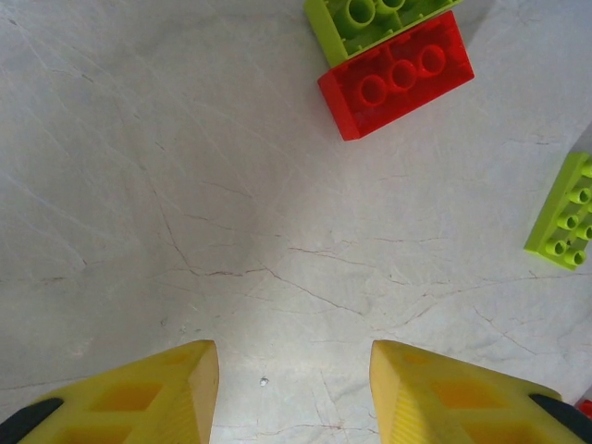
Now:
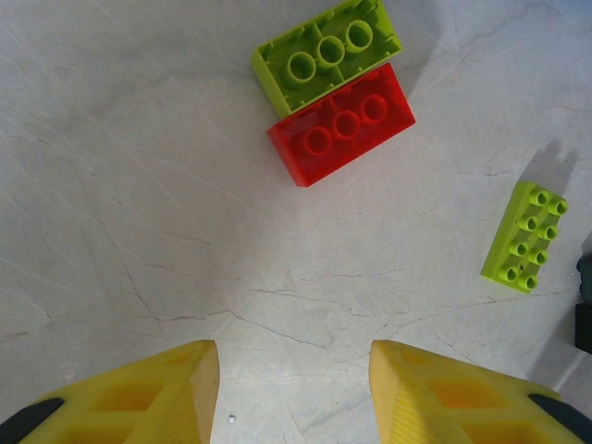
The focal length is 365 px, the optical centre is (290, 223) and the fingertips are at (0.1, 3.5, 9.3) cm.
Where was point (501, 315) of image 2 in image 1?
[543, 293]
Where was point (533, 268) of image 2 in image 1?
[581, 244]
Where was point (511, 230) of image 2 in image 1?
[561, 203]
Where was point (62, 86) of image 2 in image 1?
[109, 21]
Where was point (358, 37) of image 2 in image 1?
out of view
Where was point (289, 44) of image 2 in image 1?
out of view
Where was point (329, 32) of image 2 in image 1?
out of view
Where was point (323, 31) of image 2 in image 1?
out of view
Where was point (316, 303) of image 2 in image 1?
[356, 267]
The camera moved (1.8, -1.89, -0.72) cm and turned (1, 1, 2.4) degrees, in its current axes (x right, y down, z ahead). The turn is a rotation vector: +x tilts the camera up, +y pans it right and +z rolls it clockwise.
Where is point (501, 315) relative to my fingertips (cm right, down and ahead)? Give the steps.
Match in image 1: (543, 293)
Lens distortion: small
Without the rotation = (543, 293) rotated by (-1, -1, -2.4) degrees = (537, 288)
Disparity in x = 537 − 501 = 36 px
Pixels from centre = 537 − 290 = 247 px
Depth = (focal length × move right − pixels from centre × move ahead) ÷ disparity = (365 × 1.8 − 247 × (-0.72)) ÷ 36 = (657 − (-177.84)) ÷ 36 = 834.84 ÷ 36 = 23.2 cm
Right of the camera ≈ 13.6 cm
Down from the camera ≈ 6.0 cm
From the fingertips = (right, down, depth) − fingertips = (13.6, 6.0, 23.2) − (0.1, 3.5, 9.3) = (13.5, 2.5, 13.9) cm
Between the fingers? no
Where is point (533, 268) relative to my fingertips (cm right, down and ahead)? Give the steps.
Match in image 1: (581, 244)
Lens distortion: small
Without the rotation = (581, 244) rotated by (-1, -1, -2.4) degrees = (572, 238)
Disparity in x = 572 − 533 = 39 px
Pixels from centre = 572 − 290 = 282 px
Depth = (focal length × move right − pixels from centre × move ahead) ÷ disparity = (365 × 1.8 − 282 × (-0.72)) ÷ 39 = (657 − (-203.04)) ÷ 39 = 860.04 ÷ 39 = 22.1 cm
Right of the camera ≈ 14.9 cm
Down from the camera ≈ 2.8 cm
From the fingertips = (right, down, depth) − fingertips = (14.9, 2.8, 22.1) − (0.1, 3.5, 9.3) = (14.8, -0.7, 12.8) cm
Between the fingers? no
